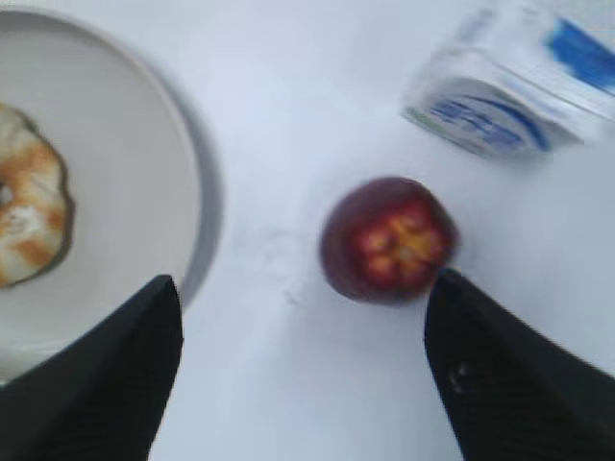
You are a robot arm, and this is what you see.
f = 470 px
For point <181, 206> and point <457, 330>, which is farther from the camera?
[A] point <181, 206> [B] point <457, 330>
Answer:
A
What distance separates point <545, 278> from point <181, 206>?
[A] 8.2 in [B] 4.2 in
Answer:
A
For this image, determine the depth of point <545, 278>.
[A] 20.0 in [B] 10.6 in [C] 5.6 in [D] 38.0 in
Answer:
B
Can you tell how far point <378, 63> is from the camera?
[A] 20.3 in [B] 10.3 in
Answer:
B
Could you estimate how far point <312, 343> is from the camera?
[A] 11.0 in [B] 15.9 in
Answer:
A
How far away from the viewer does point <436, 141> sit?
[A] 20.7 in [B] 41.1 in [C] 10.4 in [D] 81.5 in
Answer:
C
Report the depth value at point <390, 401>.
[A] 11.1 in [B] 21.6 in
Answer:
A
